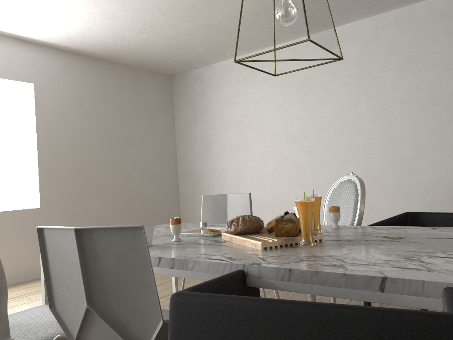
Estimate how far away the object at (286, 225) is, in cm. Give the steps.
Edge pixels: (286, 211), (286, 236)
Real size ~ 9.4 cm
Apparent size = 236 - 211 = 25 px
Focal length ~ 390 px
Depth = focal length * real size / apparent size = 390 * 9.4 / 25 = 146.6 cm
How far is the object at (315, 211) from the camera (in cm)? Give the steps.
Edge pixels: (313, 193), (314, 231)
Real size ~ 15.6 cm
Apparent size = sqrt((314 - 313)**2 + (231 - 193)**2) = 38 px
Depth = focal length * real size / apparent size = 390 * 15.6 / 38 = 160.1 cm
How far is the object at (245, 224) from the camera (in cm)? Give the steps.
Edge pixels: (226, 224), (264, 224)
Real size ~ 15.5 cm
Apparent size = 264 - 226 = 38 px
Depth = focal length * real size / apparent size = 390 * 15.5 / 38 = 159.1 cm
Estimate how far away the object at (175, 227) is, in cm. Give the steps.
Edge pixels: (175, 216), (175, 241)
Real size ~ 10.8 cm
Apparent size = 241 - 216 = 25 px
Depth = focal length * real size / apparent size = 390 * 10.8 / 25 = 168.5 cm
